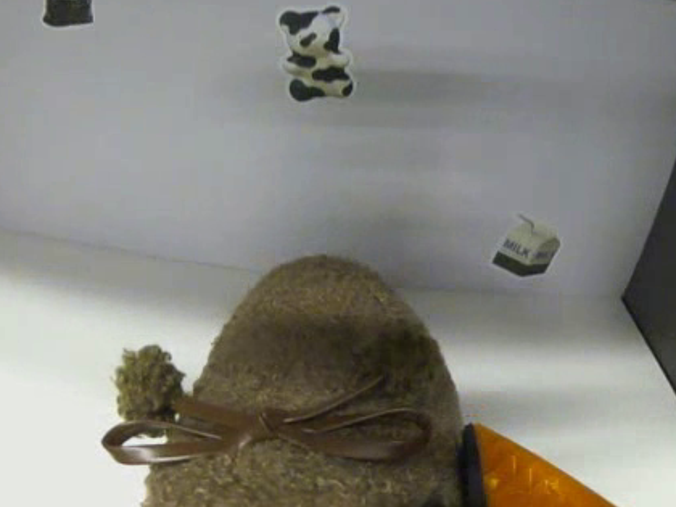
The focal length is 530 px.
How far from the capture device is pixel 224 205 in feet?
0.931

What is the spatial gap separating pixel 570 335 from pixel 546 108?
5.89 inches

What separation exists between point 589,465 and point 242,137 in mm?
247

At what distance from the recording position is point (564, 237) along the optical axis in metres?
0.274

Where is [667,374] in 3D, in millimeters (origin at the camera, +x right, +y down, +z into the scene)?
(177, 84, 235)

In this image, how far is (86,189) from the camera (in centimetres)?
28.9

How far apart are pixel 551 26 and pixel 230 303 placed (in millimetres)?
238

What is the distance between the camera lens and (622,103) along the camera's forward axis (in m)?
0.219

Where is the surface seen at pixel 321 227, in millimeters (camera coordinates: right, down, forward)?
(-10, -16, 287)

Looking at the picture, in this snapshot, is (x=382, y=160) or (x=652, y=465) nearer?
(x=652, y=465)

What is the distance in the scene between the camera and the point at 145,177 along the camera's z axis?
0.915ft

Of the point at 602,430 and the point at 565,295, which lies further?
the point at 565,295

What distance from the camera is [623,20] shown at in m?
0.190

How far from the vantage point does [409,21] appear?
0.208 meters

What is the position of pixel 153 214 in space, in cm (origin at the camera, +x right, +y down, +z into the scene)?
(-11.2, -2.3, 29.5)

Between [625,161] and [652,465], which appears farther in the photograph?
[625,161]

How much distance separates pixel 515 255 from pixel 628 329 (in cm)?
9.1

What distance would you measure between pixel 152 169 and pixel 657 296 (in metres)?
0.303

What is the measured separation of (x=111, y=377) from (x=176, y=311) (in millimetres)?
63

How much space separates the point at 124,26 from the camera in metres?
0.223

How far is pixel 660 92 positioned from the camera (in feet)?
0.692
